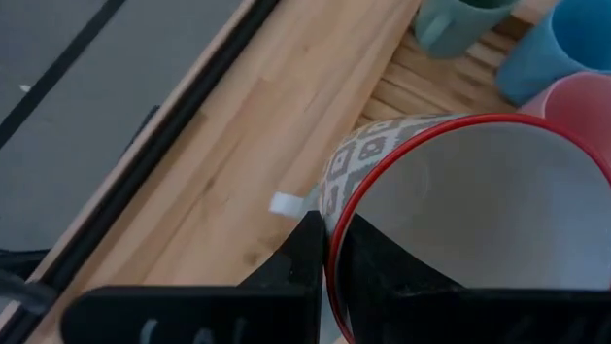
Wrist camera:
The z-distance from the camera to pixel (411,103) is 379 millimeters.
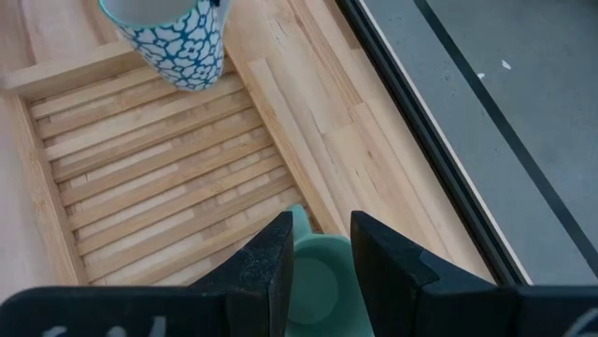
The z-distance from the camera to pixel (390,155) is 367 millimeters.
